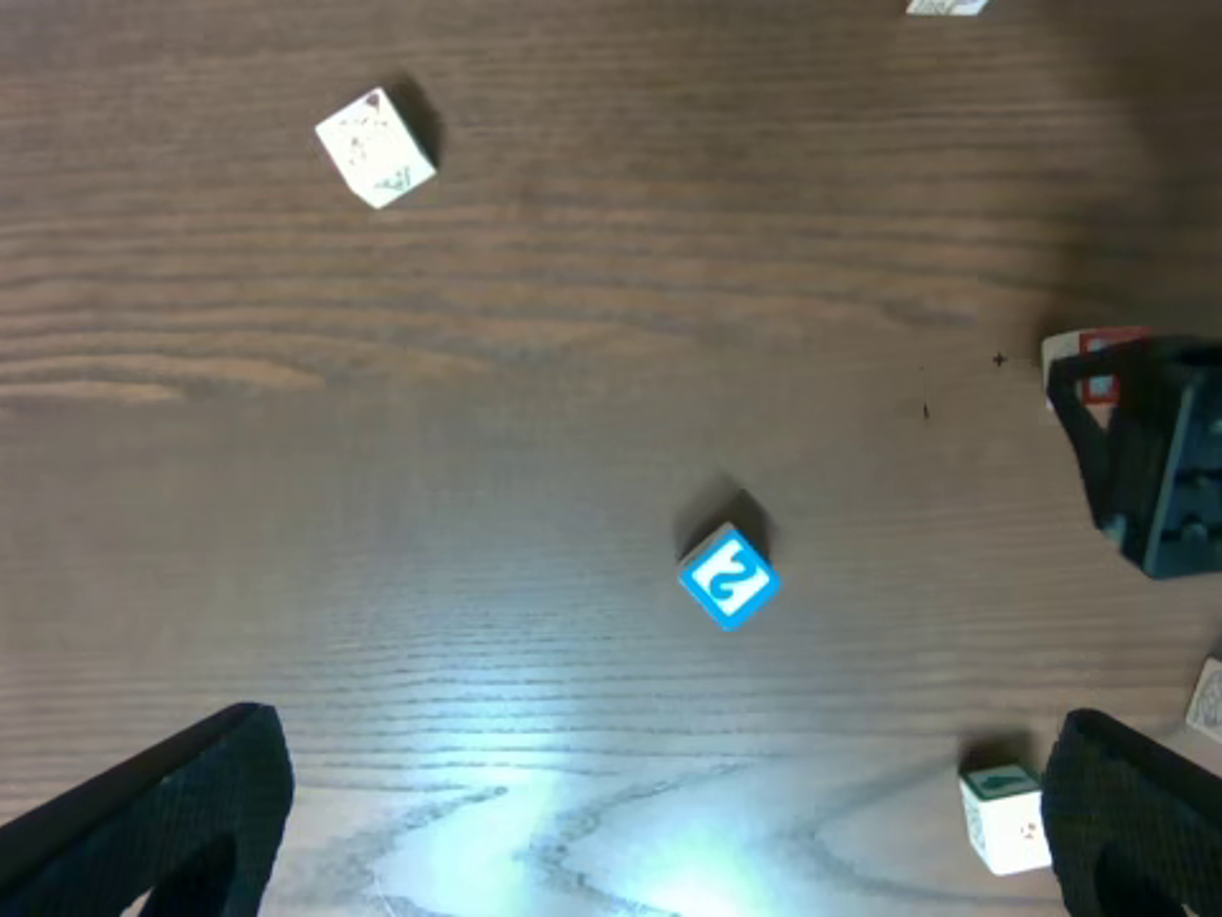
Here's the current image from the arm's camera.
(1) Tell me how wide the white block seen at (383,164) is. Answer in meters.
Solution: The white block seen at (383,164) is roughly 0.030 meters across.
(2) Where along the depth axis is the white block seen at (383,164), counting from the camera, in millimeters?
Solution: The distance between the lens and the white block seen at (383,164) is 320 millimeters.
